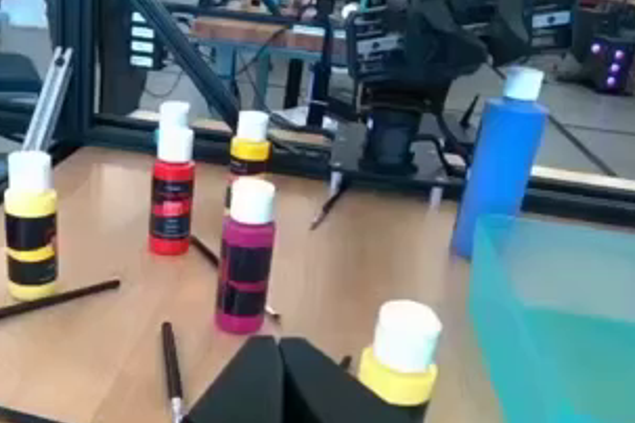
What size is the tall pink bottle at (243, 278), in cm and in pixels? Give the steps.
Physical span: about 10.5 cm
Edge pixels: (237, 333), (256, 178)
Span in pixels = sqrt((256 - 237)^2 + (333 - 178)^2) = 156 px
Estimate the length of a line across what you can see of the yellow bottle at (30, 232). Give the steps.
Physical span: about 10.0 cm
Edge pixels: (28, 151), (33, 297)
Span in pixels = sqrt((33 - 28)^2 + (297 - 151)^2) = 146 px
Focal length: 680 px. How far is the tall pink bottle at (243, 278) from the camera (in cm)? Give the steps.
Distance = focal length * physical span / span in pixels = 680 * 10.5 / 156 = 45.8 cm
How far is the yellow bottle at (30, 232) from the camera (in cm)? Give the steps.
Distance = focal length * physical span / span in pixels = 680 * 10.0 / 146 = 46.6 cm
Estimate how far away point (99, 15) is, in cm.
76.5
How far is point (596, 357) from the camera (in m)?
0.468
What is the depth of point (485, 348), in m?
0.459
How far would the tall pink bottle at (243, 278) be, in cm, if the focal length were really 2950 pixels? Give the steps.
Distance = focal length * physical span / span in pixels = 2950 * 10.5 / 156 = 198.6 cm
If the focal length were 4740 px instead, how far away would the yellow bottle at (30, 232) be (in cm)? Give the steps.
Distance = focal length * physical span / span in pixels = 4740 * 10.0 / 146 = 324.7 cm
